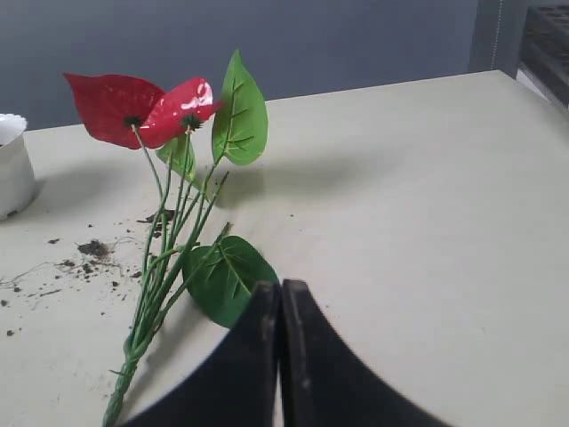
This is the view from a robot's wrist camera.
How far back from the lens is point (325, 83)?
=> The distance between the lens and point (325, 83) is 0.823m.
How far back from the lens is point (488, 357)?
=> The distance between the lens and point (488, 357) is 0.294m.
How far back from the lens is point (415, 100)?
=> The distance between the lens and point (415, 100) is 0.623m.
